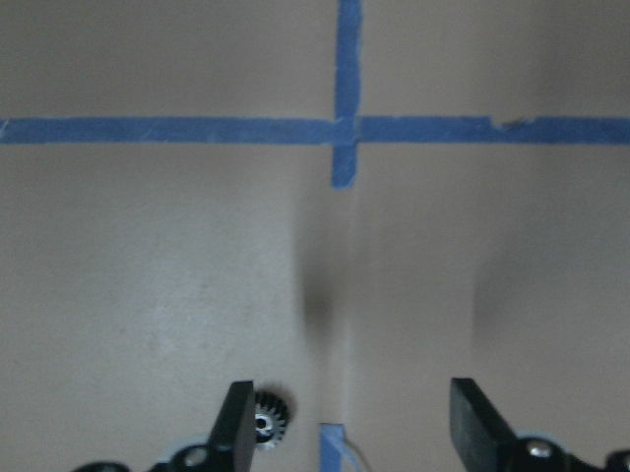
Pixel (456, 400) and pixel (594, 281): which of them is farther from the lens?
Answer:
pixel (594, 281)
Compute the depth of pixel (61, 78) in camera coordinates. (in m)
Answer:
about 0.180 m
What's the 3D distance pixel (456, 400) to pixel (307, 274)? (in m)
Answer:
about 0.074 m
